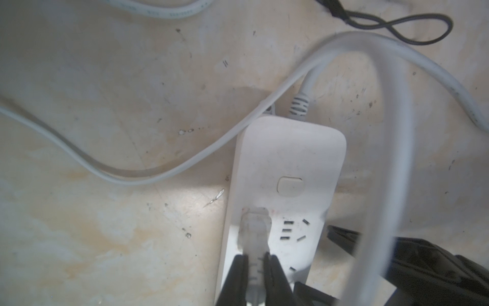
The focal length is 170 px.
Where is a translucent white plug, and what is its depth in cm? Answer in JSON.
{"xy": [255, 230], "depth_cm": 9.7}
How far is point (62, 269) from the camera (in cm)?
12.1
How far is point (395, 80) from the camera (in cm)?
13.1
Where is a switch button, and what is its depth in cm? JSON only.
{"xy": [290, 186], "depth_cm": 10.6}
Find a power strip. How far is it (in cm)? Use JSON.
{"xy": [291, 154], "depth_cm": 10.1}
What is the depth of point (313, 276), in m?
0.176
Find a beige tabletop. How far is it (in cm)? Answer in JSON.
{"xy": [106, 93], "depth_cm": 9.8}
